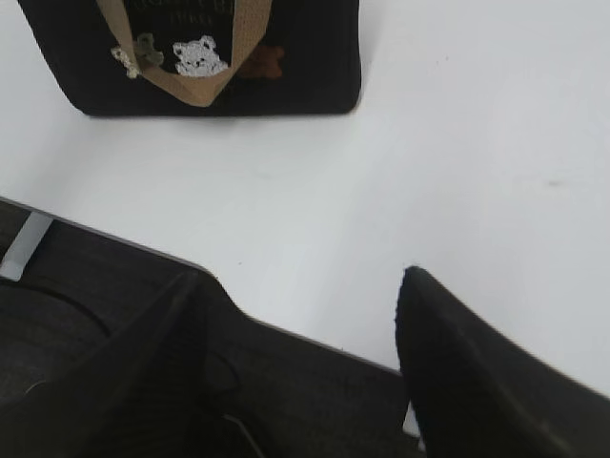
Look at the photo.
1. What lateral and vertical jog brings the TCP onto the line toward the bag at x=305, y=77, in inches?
0.3 inches to the right; 0.6 inches up
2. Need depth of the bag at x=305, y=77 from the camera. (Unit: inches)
14.6 inches
